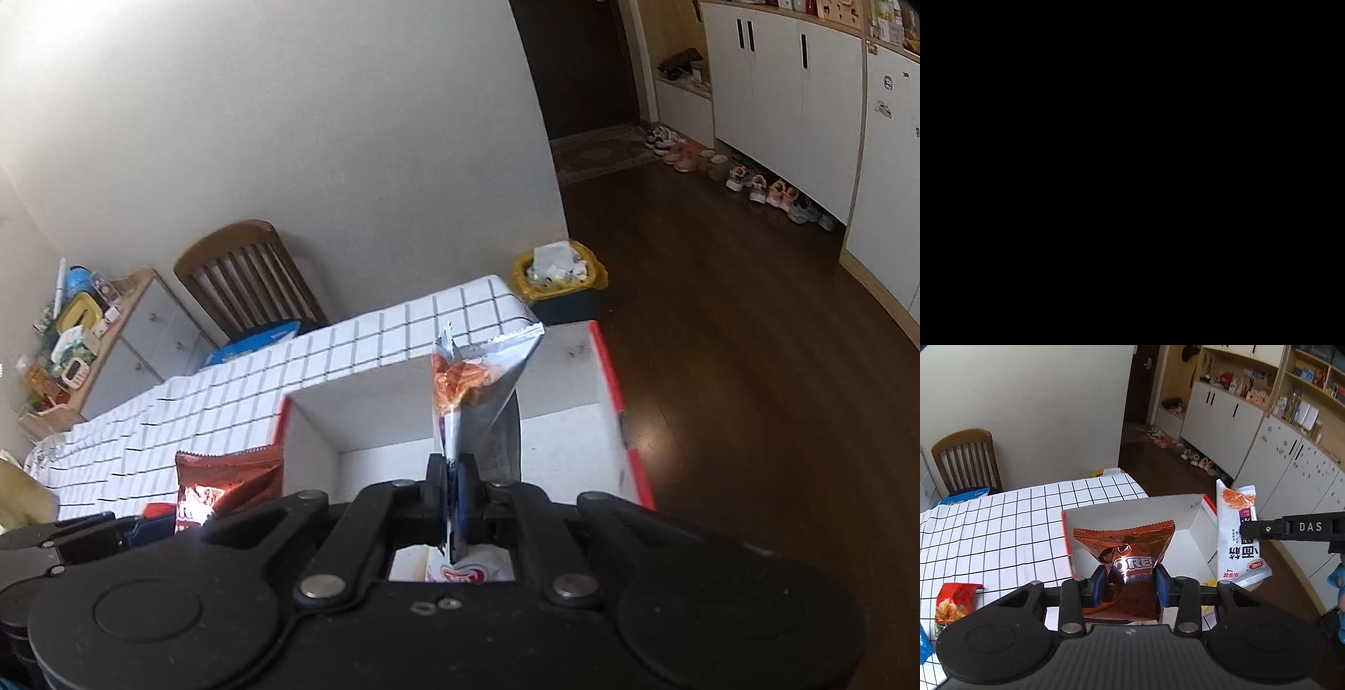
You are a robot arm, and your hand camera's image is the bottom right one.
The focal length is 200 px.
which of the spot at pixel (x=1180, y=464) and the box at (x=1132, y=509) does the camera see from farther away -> The spot at pixel (x=1180, y=464)
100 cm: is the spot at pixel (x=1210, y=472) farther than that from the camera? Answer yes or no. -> Yes
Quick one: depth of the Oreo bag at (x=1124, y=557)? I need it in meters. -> 0.133 m
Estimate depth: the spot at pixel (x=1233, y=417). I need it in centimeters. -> 156.3 cm
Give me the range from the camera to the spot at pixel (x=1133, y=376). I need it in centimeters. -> 225.2 cm
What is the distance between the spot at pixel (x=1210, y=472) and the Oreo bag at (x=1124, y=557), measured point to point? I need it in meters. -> 2.245 m
